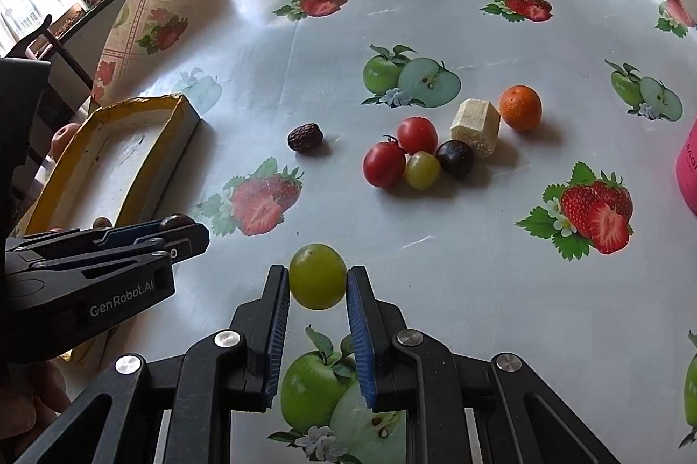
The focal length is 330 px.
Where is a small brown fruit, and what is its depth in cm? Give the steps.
Position in the image: (304, 137)
Edges: (288, 144), (320, 131)
Span in pixels = √((320 - 288)² + (144 - 131)²) = 35 px
True span ≈ 2.9 cm
Depth = focal length × true span / span in pixels = 330 × 2.9 / 35 = 27.3 cm
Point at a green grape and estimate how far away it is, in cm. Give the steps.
Position in the image: (316, 270)
Edges: (317, 243), (317, 309)
Span in pixels = 309 - 243 = 66 px
True span ≈ 2.5 cm
Depth = focal length × true span / span in pixels = 330 × 2.5 / 66 = 12.5 cm
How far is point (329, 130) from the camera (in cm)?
28.5
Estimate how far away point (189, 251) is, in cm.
19.3
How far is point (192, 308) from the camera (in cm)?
22.5
